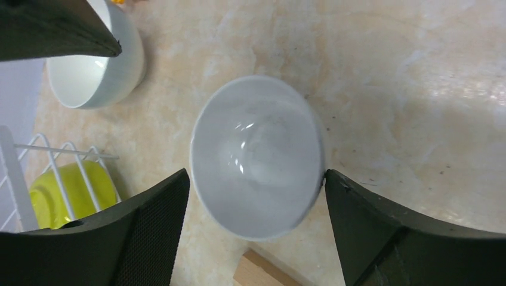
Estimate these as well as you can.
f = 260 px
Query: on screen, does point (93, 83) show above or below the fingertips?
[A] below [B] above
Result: [B] above
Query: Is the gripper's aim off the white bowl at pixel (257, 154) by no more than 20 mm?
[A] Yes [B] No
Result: [B] No
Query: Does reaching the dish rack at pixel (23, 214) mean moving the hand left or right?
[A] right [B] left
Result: [B] left
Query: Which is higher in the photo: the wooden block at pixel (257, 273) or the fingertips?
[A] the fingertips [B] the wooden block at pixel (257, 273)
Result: [A] the fingertips
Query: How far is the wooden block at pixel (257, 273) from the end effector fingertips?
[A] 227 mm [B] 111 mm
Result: [B] 111 mm
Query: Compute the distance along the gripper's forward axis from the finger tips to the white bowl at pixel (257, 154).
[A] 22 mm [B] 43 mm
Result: [B] 43 mm
